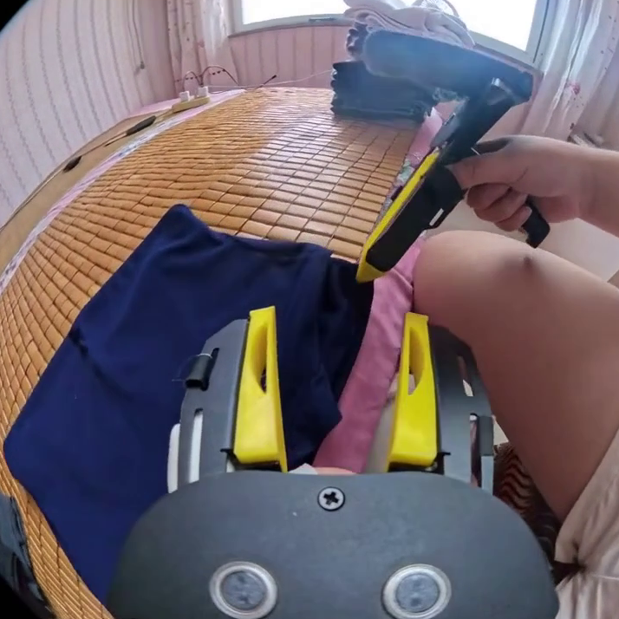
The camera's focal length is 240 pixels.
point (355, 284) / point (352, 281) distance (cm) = 0.5
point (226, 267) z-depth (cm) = 28.1
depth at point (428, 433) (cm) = 6.2
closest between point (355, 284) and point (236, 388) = point (236, 388)
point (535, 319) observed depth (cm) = 14.8
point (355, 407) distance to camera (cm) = 21.8
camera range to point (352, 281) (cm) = 24.7
